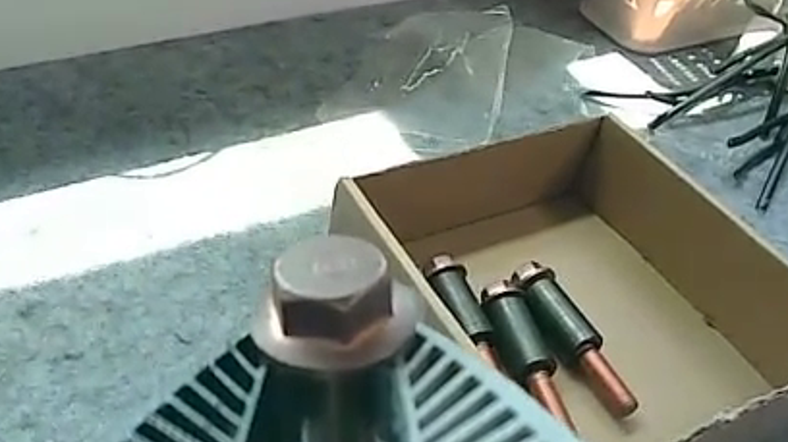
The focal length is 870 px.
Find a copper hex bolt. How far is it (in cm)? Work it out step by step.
Pixel: (574, 338)
Endpoints: (529, 263), (622, 418)
Span in pixels = √((622 − 529)² + (418 − 263)²) = 181 px
Physical span ≈ 7.5 cm
Distance from the camera = focal length × physical span / span in pixels = 870 × 7.5 / 181 = 36.0 cm
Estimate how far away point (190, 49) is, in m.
0.518
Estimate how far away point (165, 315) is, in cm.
36.0
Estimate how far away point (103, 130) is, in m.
0.449
